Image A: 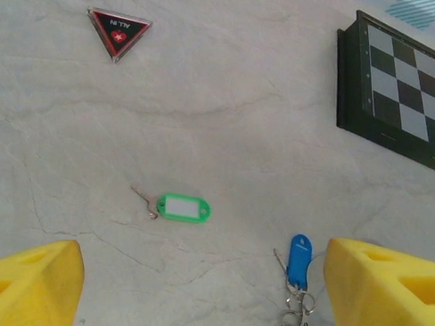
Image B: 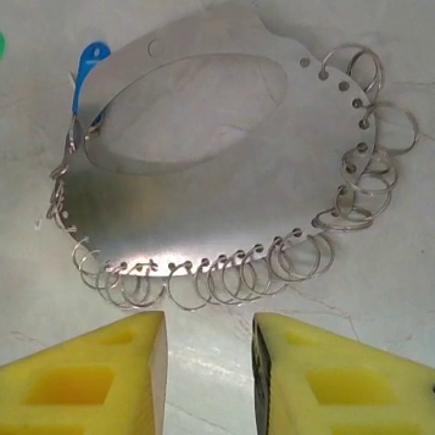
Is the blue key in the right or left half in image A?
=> right
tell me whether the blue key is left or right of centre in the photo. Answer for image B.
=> left
